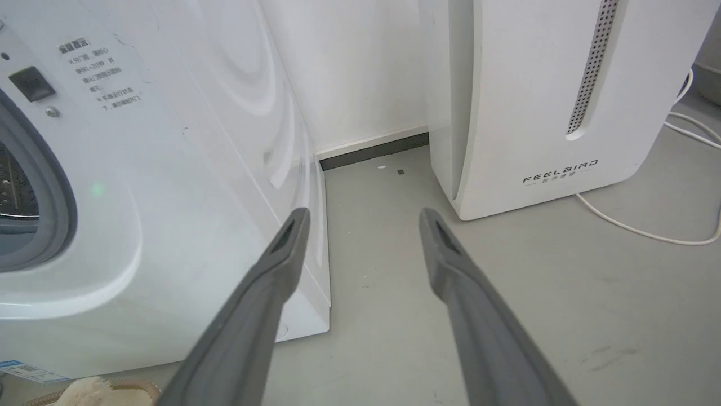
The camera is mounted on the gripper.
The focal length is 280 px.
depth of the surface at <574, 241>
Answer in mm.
511
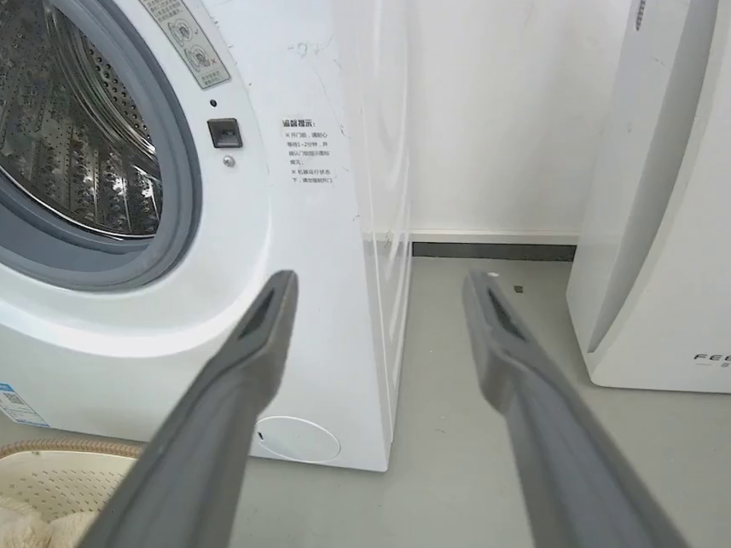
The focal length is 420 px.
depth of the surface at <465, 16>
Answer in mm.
649
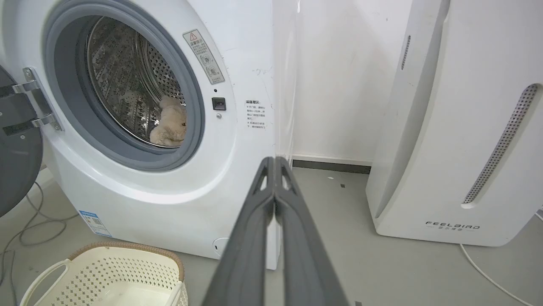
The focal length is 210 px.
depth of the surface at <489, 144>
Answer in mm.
423
